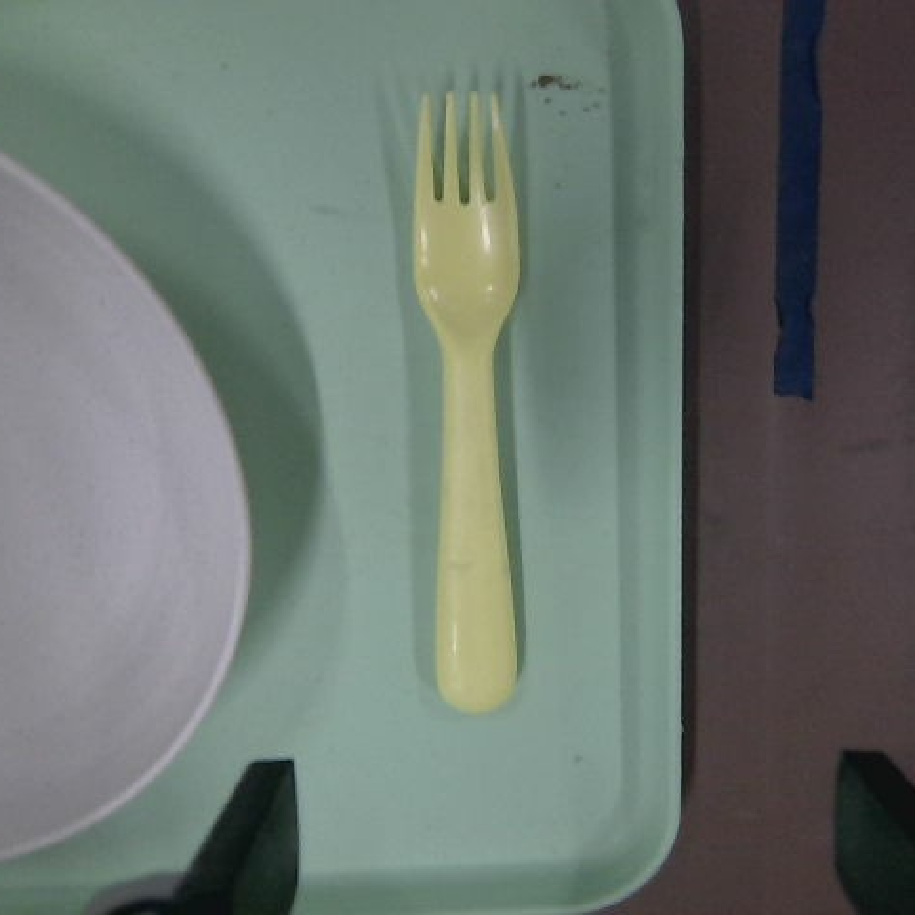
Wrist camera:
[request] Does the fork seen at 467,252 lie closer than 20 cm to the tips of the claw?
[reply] yep
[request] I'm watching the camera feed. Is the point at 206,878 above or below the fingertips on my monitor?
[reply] below
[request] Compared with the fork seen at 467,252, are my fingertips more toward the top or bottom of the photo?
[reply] bottom
